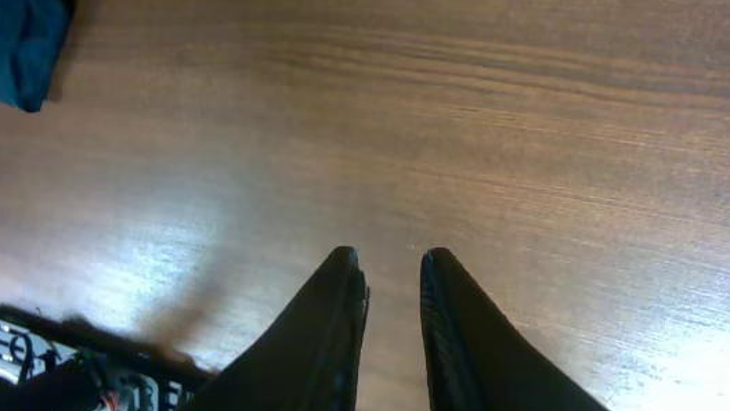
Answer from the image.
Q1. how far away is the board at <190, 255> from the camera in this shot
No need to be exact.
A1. 19in

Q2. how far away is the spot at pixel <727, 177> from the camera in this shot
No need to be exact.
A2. 11in

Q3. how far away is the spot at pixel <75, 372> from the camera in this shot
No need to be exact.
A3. 19in

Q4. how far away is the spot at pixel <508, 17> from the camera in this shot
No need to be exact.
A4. 13in

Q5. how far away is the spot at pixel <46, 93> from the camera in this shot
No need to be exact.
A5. 20in

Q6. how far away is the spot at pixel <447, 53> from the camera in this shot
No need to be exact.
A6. 14in

